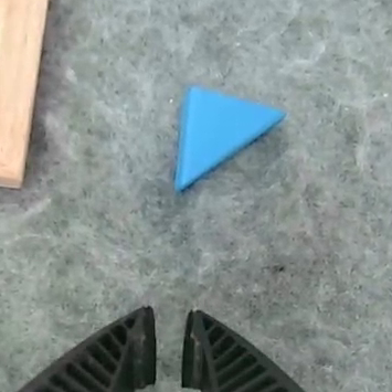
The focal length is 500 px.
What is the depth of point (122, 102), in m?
0.166
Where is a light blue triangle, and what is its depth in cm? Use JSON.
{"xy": [217, 130], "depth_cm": 16.6}
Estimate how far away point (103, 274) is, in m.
0.155
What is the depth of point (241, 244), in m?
0.170
